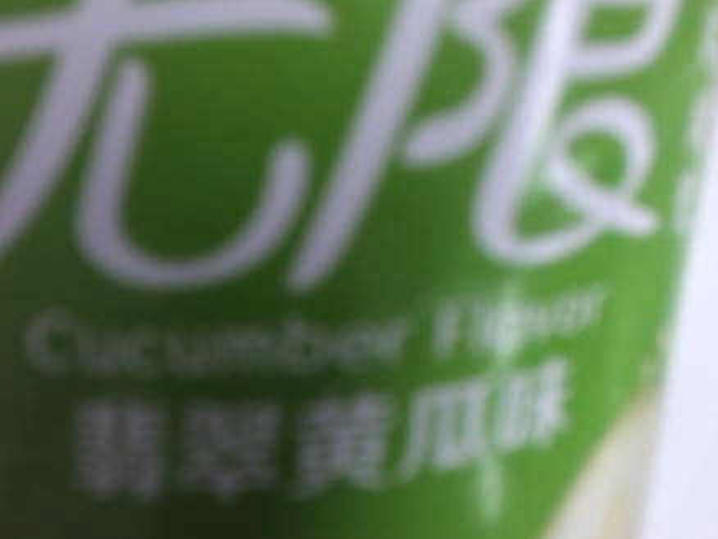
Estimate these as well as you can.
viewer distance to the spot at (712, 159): 12.8 cm.
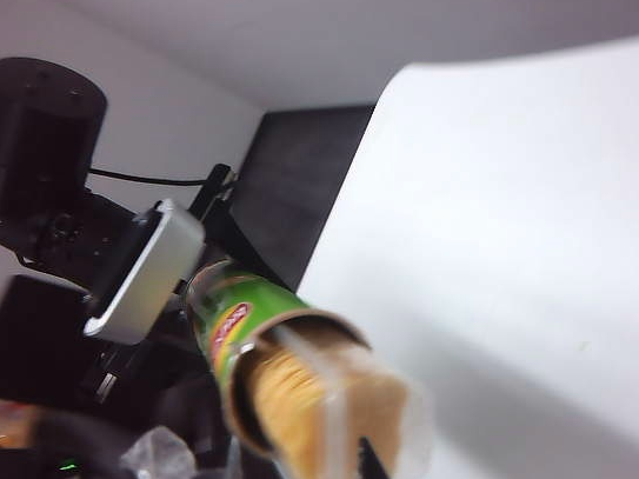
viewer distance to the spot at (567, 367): 32.5 cm.
